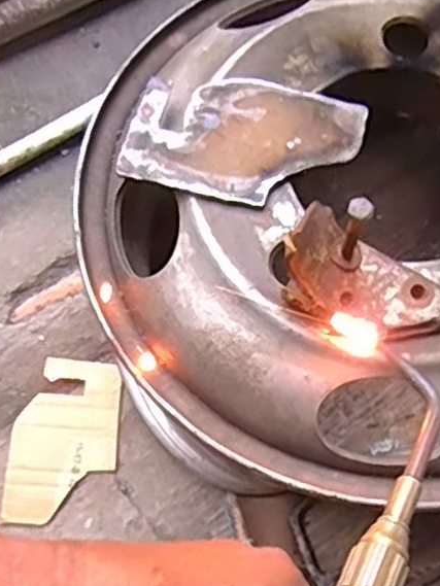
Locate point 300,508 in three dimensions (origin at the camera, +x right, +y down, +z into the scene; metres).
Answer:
(0.067, 0.179, 0.571)

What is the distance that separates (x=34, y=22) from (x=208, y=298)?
0.520 metres

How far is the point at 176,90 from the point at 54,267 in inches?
9.60

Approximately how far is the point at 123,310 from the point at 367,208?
0.575ft

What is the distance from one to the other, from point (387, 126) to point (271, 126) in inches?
11.99

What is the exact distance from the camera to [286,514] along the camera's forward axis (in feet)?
1.869

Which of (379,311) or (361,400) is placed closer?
(379,311)

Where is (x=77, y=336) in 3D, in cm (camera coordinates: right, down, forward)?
(-13.1, 4.1, 65.3)

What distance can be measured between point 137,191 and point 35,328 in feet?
0.577

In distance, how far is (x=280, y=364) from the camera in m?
0.419

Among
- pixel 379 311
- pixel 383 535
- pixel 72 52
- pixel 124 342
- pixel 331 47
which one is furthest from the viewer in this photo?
pixel 72 52

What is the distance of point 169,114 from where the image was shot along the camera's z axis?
0.494 metres

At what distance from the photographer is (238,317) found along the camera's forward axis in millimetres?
429

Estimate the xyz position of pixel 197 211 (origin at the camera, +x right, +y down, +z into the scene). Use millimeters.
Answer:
(-14, -51, 452)

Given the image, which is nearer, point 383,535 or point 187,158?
point 383,535

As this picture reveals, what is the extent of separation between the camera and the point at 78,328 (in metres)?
0.655

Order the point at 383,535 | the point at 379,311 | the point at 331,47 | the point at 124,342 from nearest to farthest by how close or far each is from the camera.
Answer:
the point at 383,535 < the point at 379,311 < the point at 124,342 < the point at 331,47

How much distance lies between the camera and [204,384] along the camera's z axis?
17.16 inches

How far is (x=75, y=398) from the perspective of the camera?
24.77 inches

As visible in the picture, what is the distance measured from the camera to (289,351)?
0.419 metres

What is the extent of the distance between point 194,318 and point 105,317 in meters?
0.064

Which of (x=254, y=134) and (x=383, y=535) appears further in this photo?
(x=254, y=134)

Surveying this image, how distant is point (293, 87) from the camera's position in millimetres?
493
